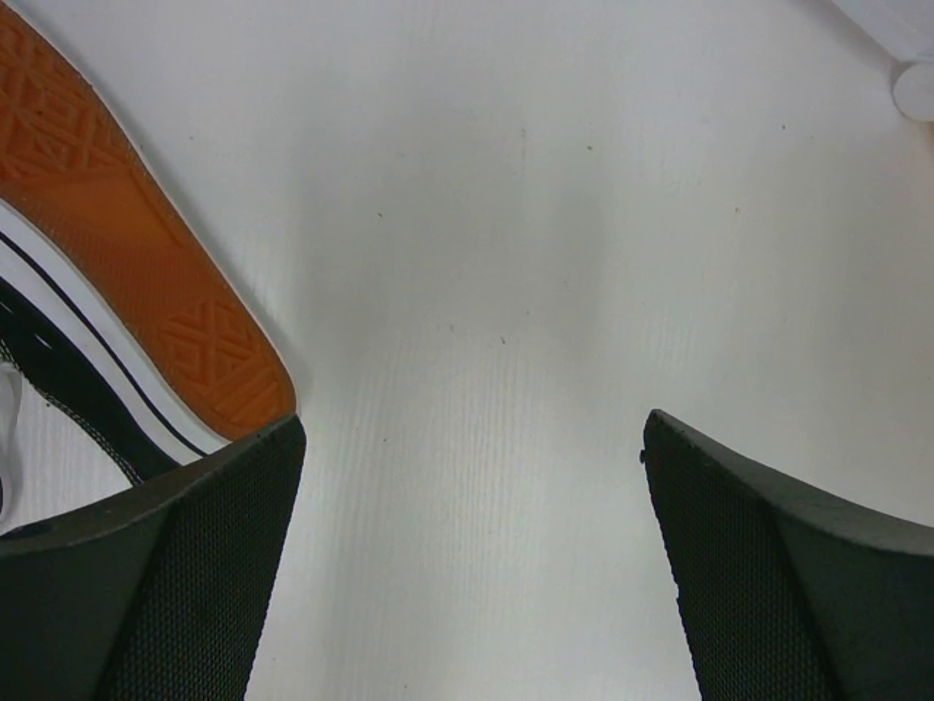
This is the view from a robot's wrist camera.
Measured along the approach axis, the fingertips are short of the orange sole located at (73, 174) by 10.5 cm.
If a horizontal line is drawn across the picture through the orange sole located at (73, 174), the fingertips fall below it.
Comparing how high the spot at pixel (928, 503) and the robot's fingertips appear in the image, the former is lower.
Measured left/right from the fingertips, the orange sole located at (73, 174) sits 14.8 cm left.
